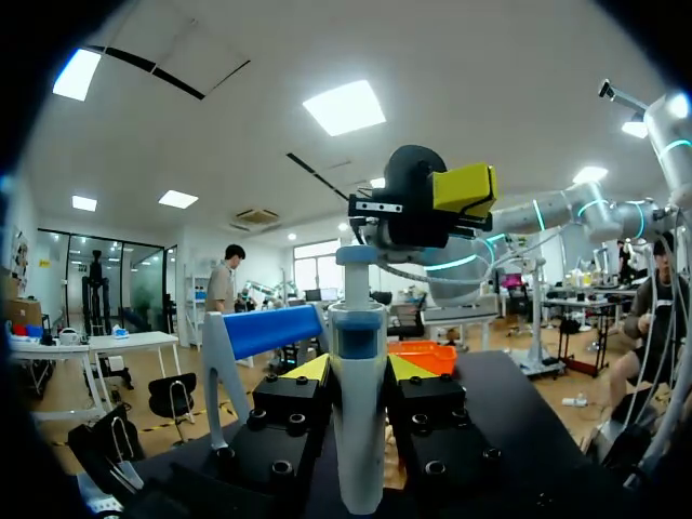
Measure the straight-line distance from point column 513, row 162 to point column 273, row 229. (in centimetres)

~481 cm.

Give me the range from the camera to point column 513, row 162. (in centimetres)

~249 cm.

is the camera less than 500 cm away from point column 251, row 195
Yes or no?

Yes.

